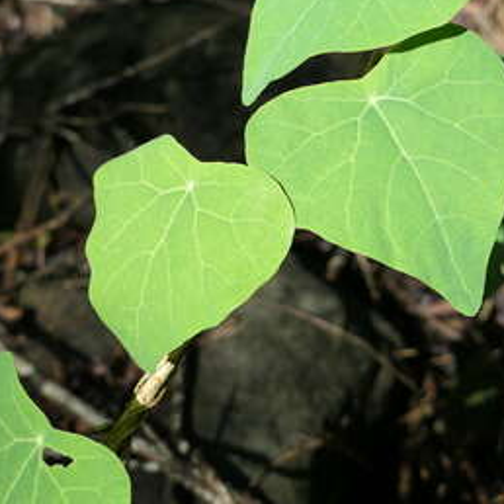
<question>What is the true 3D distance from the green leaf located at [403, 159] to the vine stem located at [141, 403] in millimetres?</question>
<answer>110 mm</answer>
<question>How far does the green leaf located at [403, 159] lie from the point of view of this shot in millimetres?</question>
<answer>227 mm</answer>
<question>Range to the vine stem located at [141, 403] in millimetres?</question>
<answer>249 mm</answer>
